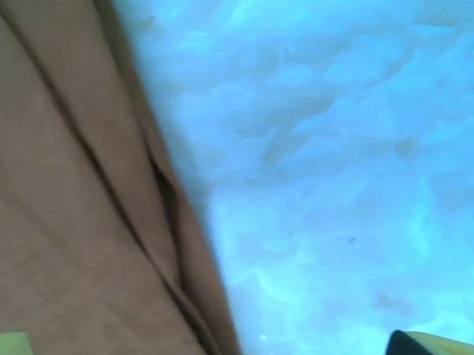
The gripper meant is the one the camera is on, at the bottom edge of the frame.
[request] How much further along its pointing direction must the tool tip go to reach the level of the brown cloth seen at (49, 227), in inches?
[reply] 5.2 inches
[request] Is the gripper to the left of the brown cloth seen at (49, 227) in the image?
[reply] no
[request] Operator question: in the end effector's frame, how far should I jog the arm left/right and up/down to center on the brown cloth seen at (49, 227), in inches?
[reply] 3.8 inches left / 1.5 inches down
